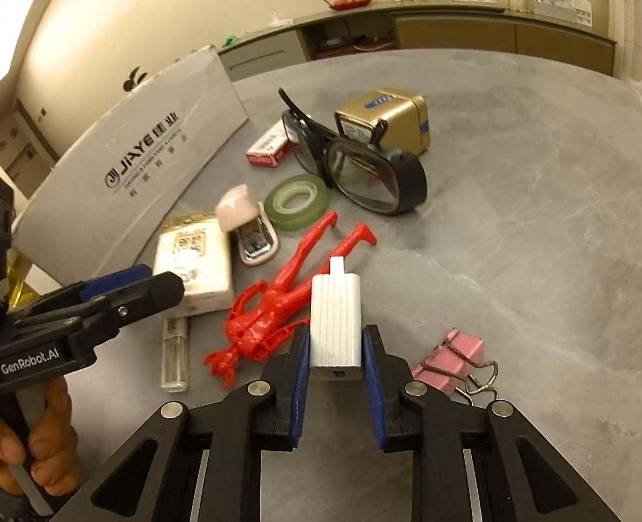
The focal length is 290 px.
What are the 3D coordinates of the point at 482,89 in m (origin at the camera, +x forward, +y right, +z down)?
(0.244, 0.180, -0.194)

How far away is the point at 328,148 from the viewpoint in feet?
0.59

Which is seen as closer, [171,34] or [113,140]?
[113,140]

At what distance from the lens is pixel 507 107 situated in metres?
0.21

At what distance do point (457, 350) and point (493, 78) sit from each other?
1.116ft

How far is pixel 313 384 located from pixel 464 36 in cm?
145.5

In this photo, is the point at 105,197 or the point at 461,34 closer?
the point at 105,197

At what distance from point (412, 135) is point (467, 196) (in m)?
0.06

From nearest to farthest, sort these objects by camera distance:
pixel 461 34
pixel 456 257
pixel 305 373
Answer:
pixel 305 373
pixel 456 257
pixel 461 34

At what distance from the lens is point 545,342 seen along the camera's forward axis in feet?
0.34

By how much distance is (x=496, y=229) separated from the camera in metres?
0.15

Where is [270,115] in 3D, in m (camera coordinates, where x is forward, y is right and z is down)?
(0.336, -0.067, -0.189)

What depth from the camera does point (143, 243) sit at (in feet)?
0.83

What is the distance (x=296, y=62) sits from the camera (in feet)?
4.25

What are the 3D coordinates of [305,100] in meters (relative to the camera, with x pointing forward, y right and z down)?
(0.332, -0.022, -0.207)

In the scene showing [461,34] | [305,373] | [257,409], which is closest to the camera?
[257,409]

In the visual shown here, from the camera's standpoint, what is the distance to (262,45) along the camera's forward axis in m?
1.24

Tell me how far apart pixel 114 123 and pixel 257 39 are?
1.49 metres

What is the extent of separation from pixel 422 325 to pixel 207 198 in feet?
0.73

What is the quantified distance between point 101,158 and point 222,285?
0.18 m

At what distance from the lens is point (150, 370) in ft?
0.55

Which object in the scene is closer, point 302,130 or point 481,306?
point 481,306

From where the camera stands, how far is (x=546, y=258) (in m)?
0.13
